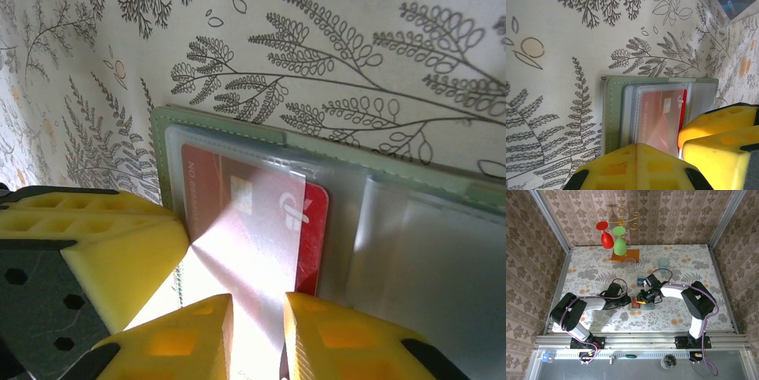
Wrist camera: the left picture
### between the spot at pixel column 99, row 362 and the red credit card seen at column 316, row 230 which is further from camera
The farther one is the red credit card seen at column 316, row 230.

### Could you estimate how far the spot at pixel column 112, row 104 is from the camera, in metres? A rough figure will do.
I'd estimate 0.14 metres.

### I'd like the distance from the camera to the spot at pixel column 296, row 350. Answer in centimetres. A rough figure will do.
7 centimetres.

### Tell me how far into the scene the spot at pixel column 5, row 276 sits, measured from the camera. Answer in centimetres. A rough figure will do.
Roughly 9 centimetres.

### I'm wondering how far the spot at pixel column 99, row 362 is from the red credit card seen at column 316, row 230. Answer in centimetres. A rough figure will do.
It's about 6 centimetres.

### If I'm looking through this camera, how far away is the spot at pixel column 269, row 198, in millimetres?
90 millimetres, roughly.

